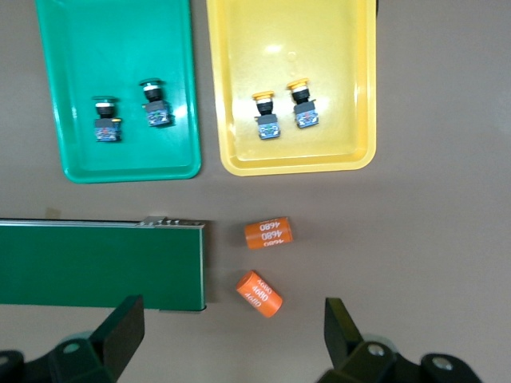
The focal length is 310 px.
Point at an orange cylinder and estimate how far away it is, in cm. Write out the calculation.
Position in the image: (256, 291)
Opposite edges: (242, 277), (276, 311)
Span in the image = √((276 - 242)² + (311 - 277)²) = 48 px
Physical span ≈ 8.9 cm
Distance from the camera = focal length × physical span / span in the image = 310 × 8.9 / 48 = 57.5 cm
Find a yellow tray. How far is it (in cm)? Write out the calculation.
Position in the image: (268, 43)
Opposite edges: (215, 87), (375, 87)
Span in the image = 375 - 215 = 160 px
Physical span ≈ 26.9 cm
Distance from the camera = focal length × physical span / span in the image = 310 × 26.9 / 160 = 52.1 cm
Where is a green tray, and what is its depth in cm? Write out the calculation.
Position in the image: (104, 45)
Opposite edges: (51, 93), (194, 83)
Span in the image = √((194 - 51)² + (93 - 83)²) = 143 px
Physical span ≈ 25.1 cm
Distance from the camera = focal length × physical span / span in the image = 310 × 25.1 / 143 = 54.4 cm
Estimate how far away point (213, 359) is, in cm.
63.3
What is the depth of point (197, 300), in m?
0.540
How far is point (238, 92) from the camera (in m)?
0.541
